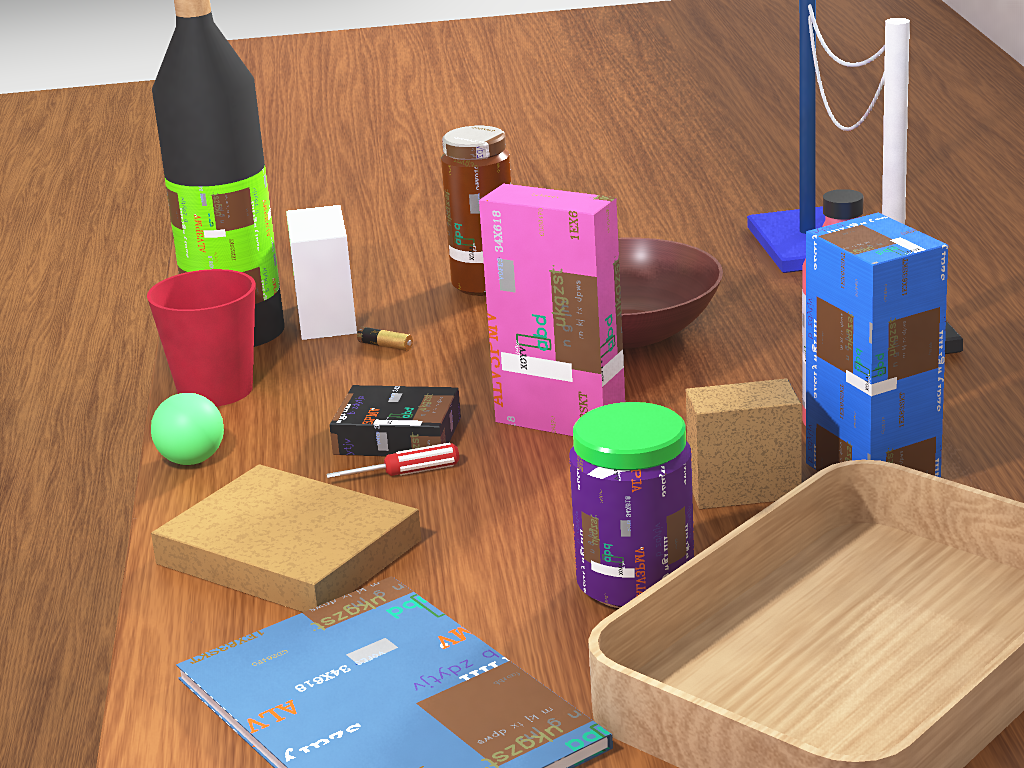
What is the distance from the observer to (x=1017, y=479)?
145.9 centimetres

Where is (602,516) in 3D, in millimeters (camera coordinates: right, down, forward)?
(59, 87, 1300)

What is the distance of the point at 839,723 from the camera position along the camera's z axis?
1193 millimetres

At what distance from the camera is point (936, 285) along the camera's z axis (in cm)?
139.0

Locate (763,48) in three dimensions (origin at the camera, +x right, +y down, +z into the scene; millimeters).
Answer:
(320, -427, 2522)

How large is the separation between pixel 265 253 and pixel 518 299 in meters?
0.311

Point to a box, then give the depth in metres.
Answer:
[875,344], 1.383 metres

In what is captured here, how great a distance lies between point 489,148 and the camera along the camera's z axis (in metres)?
1.781

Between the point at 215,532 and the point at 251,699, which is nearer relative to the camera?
the point at 251,699

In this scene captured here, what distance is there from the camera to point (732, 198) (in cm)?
203.4

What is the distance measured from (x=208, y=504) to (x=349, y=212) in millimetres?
679

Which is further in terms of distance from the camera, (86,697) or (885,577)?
(86,697)

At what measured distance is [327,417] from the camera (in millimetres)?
1628

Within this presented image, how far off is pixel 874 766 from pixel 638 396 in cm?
58.8

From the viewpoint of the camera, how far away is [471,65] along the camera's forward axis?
99.87 inches

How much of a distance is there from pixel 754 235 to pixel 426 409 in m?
0.502

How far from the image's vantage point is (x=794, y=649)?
1269 mm

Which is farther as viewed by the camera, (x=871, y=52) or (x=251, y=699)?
(x=871, y=52)
